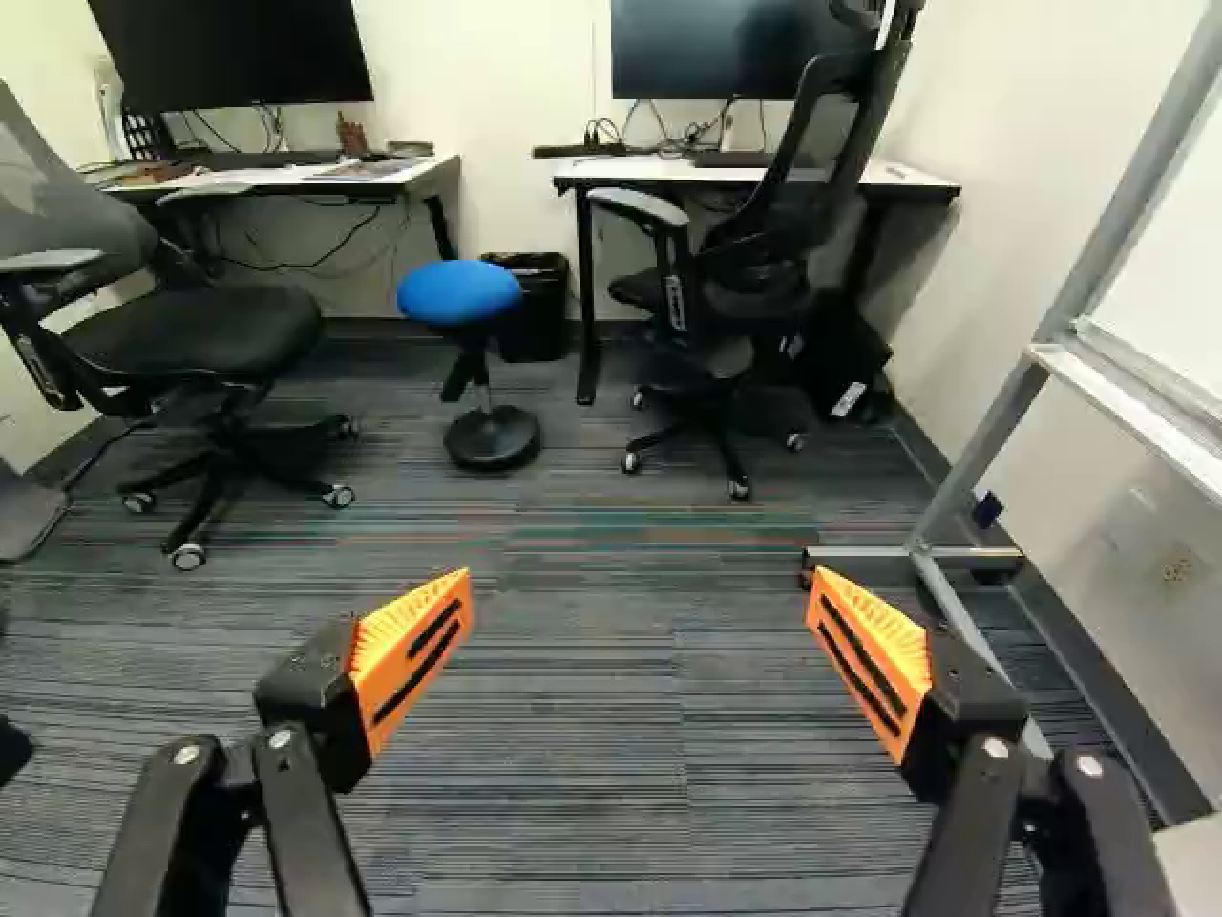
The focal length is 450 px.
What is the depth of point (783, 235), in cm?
100.0
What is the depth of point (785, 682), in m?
0.988
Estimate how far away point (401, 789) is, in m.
0.831
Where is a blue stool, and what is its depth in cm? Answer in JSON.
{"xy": [461, 297], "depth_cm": 112.4}
